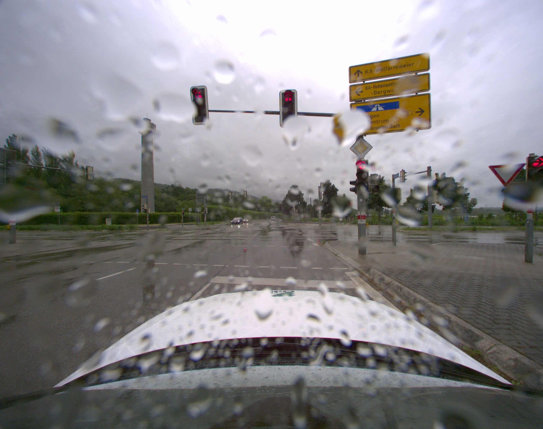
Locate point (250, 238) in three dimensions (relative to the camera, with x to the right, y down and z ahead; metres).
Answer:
(-1.66, 1.68, 13.68)

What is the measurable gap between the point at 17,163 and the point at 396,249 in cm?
2290

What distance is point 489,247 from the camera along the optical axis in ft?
28.4

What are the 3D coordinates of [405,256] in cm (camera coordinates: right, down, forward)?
(451, 147, 706)

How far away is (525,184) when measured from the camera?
31601 millimetres

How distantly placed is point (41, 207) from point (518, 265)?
11914 cm

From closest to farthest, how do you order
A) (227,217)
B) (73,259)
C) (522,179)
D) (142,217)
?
(73,259)
(522,179)
(142,217)
(227,217)

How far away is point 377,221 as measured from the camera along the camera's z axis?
129 feet

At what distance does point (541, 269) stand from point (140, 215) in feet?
176

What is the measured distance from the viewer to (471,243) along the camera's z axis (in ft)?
31.3

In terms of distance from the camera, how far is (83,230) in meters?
26.4

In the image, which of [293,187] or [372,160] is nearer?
[372,160]

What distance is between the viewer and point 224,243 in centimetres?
1121

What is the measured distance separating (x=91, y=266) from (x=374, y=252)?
9.62 metres

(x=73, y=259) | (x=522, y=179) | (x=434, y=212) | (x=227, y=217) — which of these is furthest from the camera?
(x=227, y=217)

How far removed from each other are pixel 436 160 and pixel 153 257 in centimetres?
1079

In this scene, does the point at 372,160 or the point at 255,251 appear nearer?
the point at 372,160

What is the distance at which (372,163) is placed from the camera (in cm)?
758

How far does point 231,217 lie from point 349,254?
170 ft

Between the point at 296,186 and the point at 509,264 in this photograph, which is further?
the point at 296,186

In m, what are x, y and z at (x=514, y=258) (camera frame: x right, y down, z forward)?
(7.85, 1.47, 6.68)

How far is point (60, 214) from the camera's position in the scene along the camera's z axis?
39.9 metres

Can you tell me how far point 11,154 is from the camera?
43.5 ft
